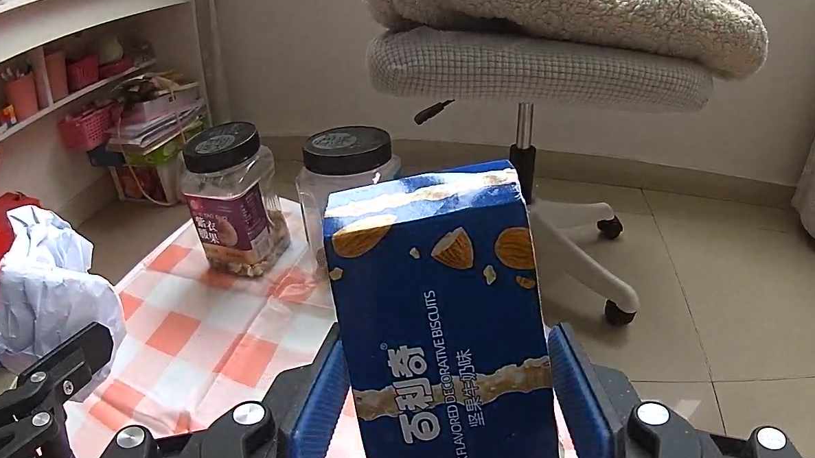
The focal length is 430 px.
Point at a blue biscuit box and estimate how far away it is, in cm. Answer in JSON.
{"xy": [448, 330], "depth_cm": 10.7}
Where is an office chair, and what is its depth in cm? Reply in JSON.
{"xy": [537, 69], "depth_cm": 43.4}
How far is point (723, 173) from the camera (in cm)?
118.6
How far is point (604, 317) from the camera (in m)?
0.80
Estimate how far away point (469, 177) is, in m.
0.12
